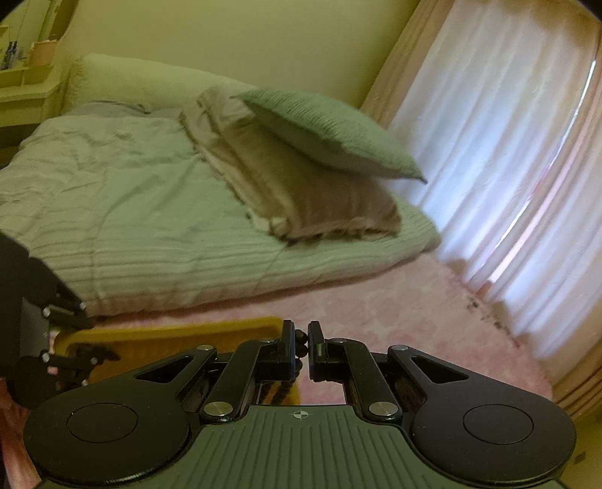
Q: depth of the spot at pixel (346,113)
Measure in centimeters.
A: Approximately 54.9 centimeters.
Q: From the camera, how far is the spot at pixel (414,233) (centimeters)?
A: Approximately 94.9 centimeters.
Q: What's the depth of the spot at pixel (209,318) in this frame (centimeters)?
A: Approximately 45.6 centimeters.
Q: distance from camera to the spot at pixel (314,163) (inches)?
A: Approximately 24.0 inches.
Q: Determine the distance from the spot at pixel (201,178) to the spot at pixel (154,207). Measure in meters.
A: Approximately 0.230 meters.
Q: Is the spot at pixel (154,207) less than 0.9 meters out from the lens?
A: Yes.
